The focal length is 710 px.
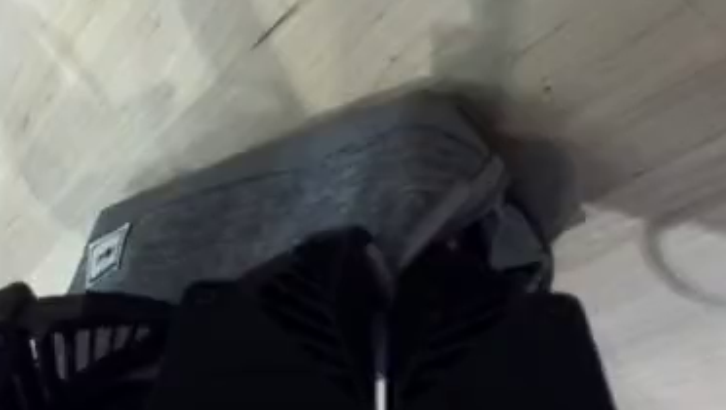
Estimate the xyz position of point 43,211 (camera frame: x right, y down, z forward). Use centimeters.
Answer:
(-17.8, 0.4, 40.3)

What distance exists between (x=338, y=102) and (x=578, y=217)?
0.097 meters

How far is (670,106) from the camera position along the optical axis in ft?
0.698

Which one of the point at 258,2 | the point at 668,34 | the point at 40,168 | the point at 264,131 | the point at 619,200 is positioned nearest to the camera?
the point at 668,34

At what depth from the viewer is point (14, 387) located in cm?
21.0

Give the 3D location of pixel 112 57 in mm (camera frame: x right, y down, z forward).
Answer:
(-109, -64, 312)

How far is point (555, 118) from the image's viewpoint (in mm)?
232

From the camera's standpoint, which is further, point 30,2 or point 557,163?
point 30,2

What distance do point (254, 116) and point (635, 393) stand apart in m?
0.187

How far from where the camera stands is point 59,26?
1.039ft

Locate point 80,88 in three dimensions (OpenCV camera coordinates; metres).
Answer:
(-0.131, -0.054, 0.333)

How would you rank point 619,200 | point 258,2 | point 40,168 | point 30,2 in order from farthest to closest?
point 40,168 → point 30,2 → point 258,2 → point 619,200

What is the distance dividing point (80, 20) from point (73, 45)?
1.5cm

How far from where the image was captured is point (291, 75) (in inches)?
10.70

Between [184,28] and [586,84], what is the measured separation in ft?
0.517

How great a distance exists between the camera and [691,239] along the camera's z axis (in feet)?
0.763

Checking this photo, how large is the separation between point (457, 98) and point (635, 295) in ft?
0.312

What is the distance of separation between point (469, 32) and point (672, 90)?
65 mm

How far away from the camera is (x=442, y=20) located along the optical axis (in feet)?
0.761

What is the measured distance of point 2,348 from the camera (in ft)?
0.676

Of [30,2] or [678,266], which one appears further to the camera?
[30,2]

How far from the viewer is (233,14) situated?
0.269 meters

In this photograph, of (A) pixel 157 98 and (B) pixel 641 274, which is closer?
(B) pixel 641 274
